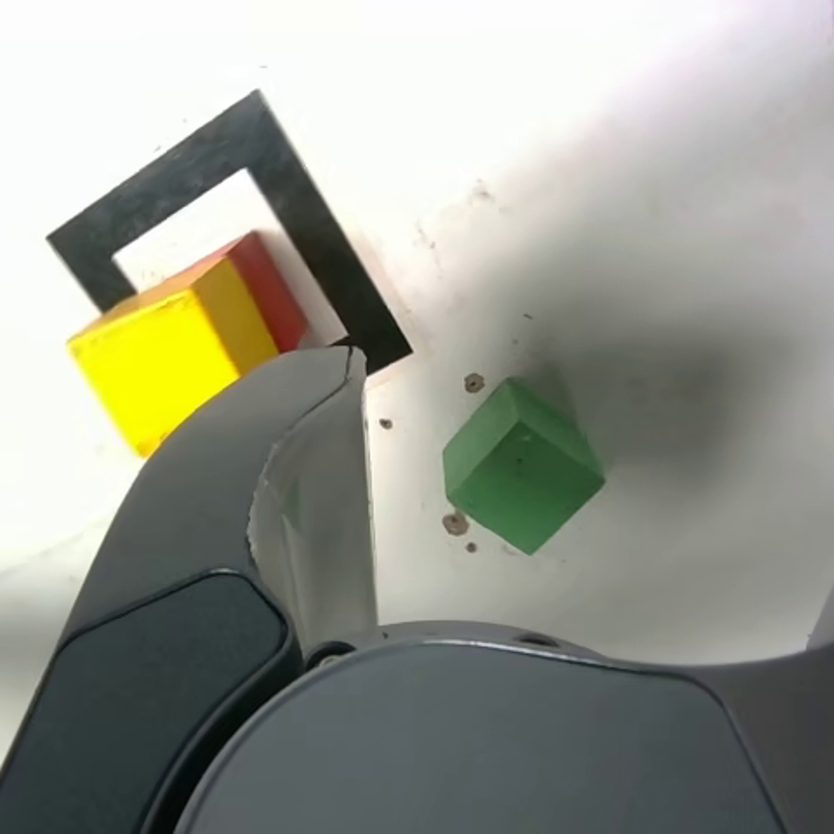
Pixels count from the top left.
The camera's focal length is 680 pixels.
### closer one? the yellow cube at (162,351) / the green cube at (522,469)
yellow cube

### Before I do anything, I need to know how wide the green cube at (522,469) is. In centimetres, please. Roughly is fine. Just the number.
5

